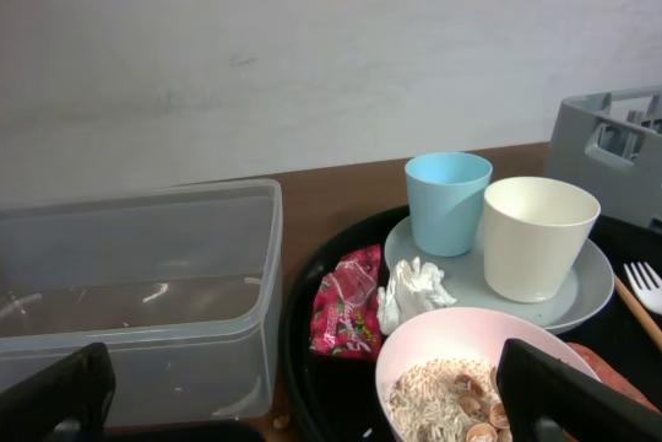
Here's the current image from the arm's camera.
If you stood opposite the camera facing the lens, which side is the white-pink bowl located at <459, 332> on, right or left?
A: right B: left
B: left

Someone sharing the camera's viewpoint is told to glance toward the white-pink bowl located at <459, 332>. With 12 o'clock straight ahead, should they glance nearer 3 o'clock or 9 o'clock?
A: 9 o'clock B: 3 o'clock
B: 3 o'clock

